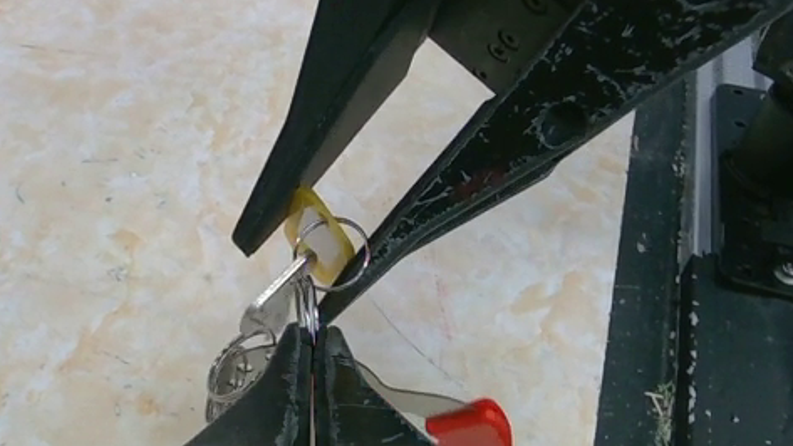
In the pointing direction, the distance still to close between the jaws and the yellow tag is 2.0 centimeters.
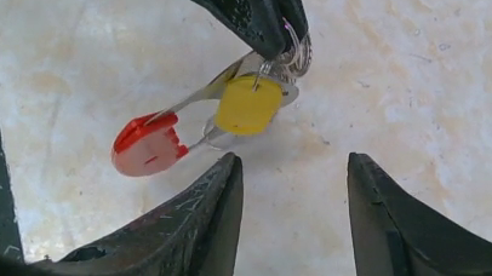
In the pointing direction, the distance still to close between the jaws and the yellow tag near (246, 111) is 2.7 centimeters.
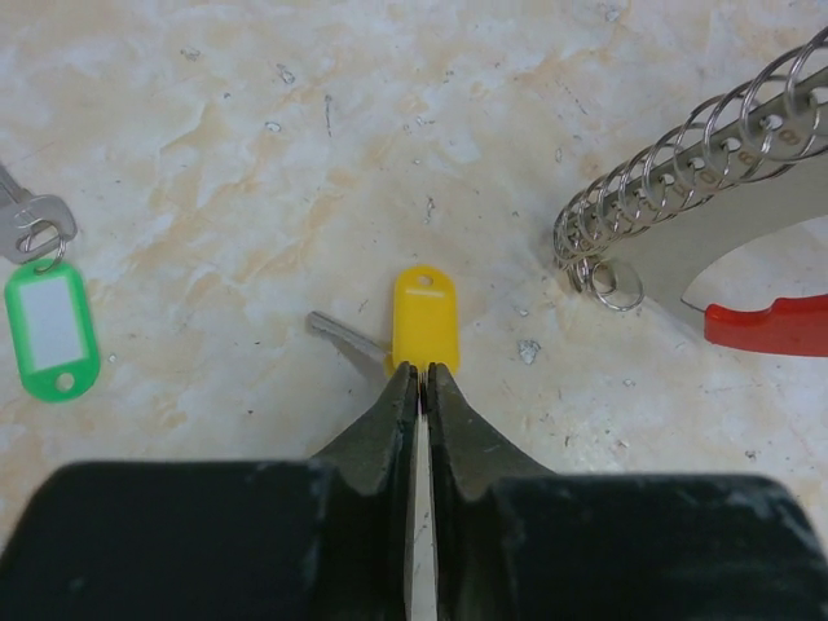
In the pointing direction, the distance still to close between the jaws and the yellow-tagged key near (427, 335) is 2.2 centimeters.
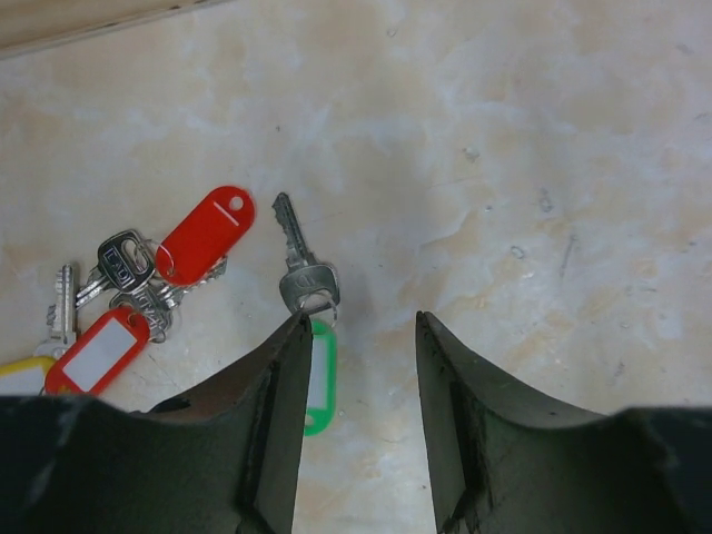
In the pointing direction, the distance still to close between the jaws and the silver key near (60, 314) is 1.8 centimeters.
